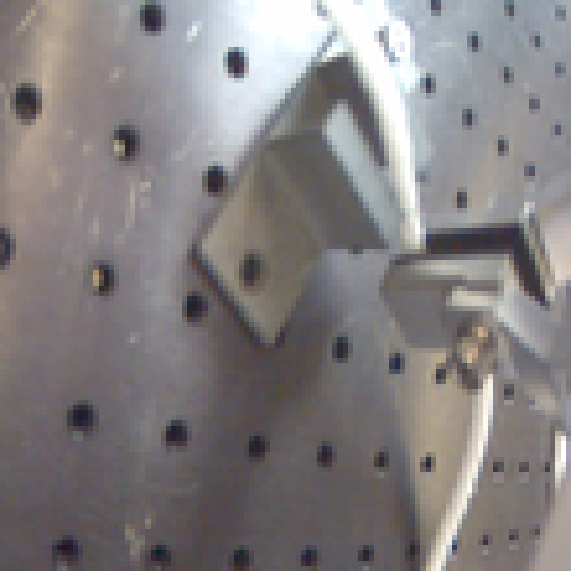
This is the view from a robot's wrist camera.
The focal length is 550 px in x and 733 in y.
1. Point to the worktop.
85,464
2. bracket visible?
Yes.
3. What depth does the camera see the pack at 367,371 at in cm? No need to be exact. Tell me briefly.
The camera can't see the pack from here.
